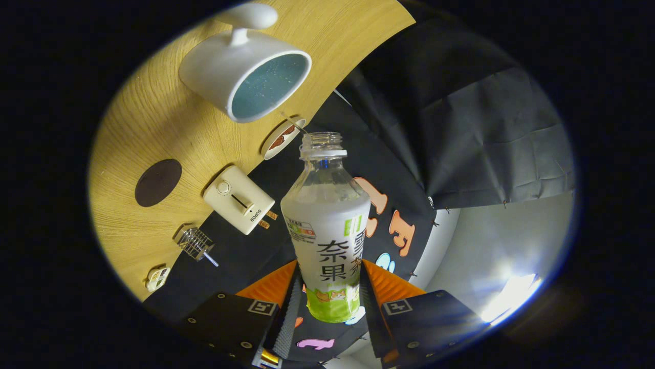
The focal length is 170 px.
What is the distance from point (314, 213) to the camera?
0.269 feet

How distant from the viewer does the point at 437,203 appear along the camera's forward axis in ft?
4.099

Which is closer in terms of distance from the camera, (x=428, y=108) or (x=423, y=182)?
(x=428, y=108)

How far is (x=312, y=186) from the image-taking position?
0.090 metres

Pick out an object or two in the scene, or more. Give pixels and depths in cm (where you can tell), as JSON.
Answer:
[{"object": "white cup", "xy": [245, 72]}, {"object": "bottle", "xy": [327, 231], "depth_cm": 8.5}, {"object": "wooden table", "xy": [153, 113]}, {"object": "dark round coaster", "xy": [158, 182]}, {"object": "small dish", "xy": [283, 137]}, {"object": "dial", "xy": [223, 186], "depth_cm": 32.4}]

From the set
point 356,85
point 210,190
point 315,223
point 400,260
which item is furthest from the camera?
point 400,260

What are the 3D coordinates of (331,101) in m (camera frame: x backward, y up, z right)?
(-0.832, 0.585, 0.002)

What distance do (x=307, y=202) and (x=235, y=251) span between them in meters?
0.589

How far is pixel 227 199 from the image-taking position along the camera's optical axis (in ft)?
1.091

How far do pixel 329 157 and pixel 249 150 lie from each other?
374 mm

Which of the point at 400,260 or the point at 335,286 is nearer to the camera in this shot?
the point at 335,286

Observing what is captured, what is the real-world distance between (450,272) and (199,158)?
301.3 centimetres

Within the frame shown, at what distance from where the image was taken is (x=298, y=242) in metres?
0.096

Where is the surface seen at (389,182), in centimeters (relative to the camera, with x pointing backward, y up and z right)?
(-95.7, 5.8, 34.3)

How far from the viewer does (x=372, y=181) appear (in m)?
0.883

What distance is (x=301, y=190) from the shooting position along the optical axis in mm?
90

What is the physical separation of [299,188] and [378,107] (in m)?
0.899

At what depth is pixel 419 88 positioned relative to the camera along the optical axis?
22.03 inches
